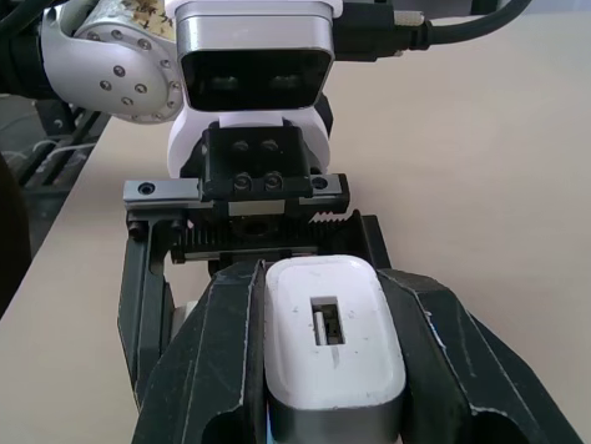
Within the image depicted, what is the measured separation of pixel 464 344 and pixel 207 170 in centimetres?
10.8

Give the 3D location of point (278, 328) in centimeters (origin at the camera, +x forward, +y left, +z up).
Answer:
(8.1, 0.3, -1.8)

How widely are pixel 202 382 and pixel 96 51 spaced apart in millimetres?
209

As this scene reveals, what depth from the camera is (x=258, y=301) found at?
8.2cm

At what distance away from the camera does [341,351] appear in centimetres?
7.7

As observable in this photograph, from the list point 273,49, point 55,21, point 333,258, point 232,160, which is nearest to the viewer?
point 333,258

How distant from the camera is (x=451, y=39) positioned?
0.498 ft

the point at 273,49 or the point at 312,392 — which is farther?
the point at 273,49

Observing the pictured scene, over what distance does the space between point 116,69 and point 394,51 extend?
0.139 metres

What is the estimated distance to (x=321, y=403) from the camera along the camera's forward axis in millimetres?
71

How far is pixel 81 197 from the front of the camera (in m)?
0.303

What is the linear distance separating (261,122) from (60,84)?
13.1 cm

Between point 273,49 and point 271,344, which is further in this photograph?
point 273,49

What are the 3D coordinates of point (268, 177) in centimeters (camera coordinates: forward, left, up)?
(15.6, 0.9, 1.4)

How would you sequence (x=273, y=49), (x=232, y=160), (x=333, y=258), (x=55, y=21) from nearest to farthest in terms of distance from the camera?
(x=333, y=258) → (x=273, y=49) → (x=232, y=160) → (x=55, y=21)

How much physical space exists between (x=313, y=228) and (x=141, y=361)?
0.241 feet

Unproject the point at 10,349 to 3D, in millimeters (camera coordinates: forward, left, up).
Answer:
(199, 119, -53)

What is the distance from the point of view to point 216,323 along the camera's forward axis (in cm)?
7.2

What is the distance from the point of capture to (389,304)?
8.8 cm

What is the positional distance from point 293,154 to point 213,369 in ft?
0.355

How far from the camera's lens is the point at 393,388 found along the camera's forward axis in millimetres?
73

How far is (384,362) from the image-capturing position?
0.249 feet
